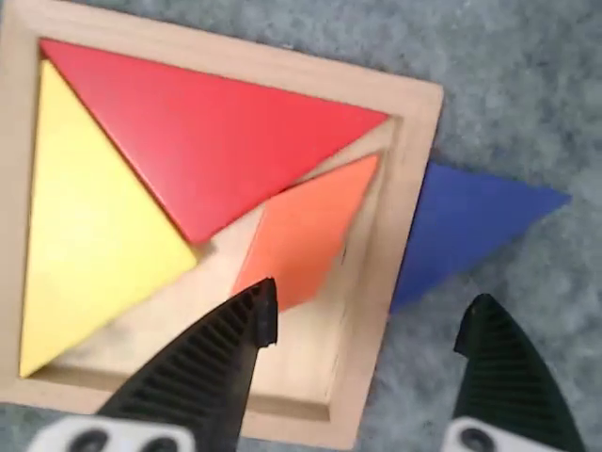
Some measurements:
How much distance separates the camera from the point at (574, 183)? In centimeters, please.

It's roughly 14.4cm from the lens.

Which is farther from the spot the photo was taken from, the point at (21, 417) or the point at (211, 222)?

It's the point at (21, 417).

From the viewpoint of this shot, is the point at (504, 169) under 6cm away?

no

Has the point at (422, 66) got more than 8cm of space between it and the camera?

yes

